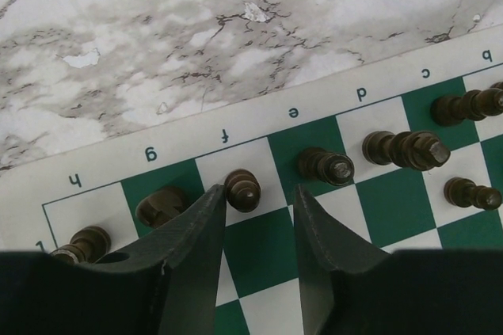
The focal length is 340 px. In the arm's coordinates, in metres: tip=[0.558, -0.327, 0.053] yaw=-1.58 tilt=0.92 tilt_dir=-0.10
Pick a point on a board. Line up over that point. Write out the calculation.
Board: pixel (80, 188)
Spot straight below the gripper: (258, 192)
Offset right in the image: about -0.084 m
Offset up in the image: about 0.001 m
Image right, in the arm's axes = (cos(yaw), sin(yaw)) = (cos(-1.58), sin(-1.58)) = (-0.009, -1.000)
Image up, in the arm's axes = (-sin(yaw), cos(yaw)) = (1.000, -0.009)
Move = offset right * image right + offset up * image up = -0.084 * (-0.009, -1.000) + 0.001 * (1.000, -0.009) = (0.002, 0.084) m
Target = tip + move = (0.558, -0.327) + (0.002, 0.084) = (0.560, -0.243) m
Length of the move = sqrt(0.002^2 + 0.084^2) = 0.084 m
Lined up to begin with (within 0.02 m)? 0.084 >= 0.02, so no
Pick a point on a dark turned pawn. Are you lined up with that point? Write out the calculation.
Dark turned pawn: pixel (464, 194)
Spot straight below the gripper: (258, 192)
Offset right in the image: about 0.105 m
Offset up in the image: about -0.004 m
Image right, in the arm's axes = (cos(yaw), sin(yaw)) = (cos(-1.58), sin(-1.58)) = (-0.009, -1.000)
Image up, in the arm's axes = (-sin(yaw), cos(yaw)) = (1.000, -0.009)
Move = offset right * image right + offset up * image up = 0.105 * (-0.009, -1.000) + (-0.004) * (1.000, -0.009) = (-0.005, -0.105) m
Target = tip + move = (0.558, -0.327) + (-0.005, -0.105) = (0.553, -0.432) m
Length of the move = sqrt((-0.005)^2 + (-0.105)^2) = 0.105 m
Lined up (within 0.02 m)? 0.105 >= 0.02, so no
